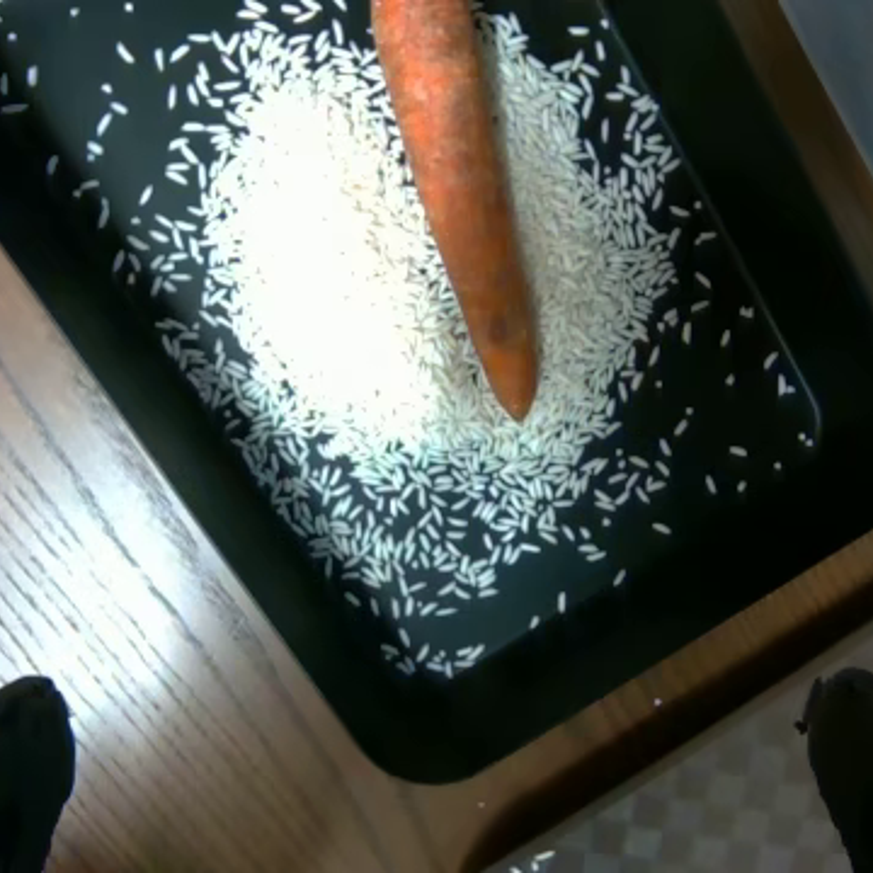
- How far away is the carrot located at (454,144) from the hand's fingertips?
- approximately 0.164 metres
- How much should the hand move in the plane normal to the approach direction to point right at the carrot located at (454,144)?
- 0.006 metres right, 0.050 metres up
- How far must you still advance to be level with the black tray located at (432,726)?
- approximately 0.114 metres
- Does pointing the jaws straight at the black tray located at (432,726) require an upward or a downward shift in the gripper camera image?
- down
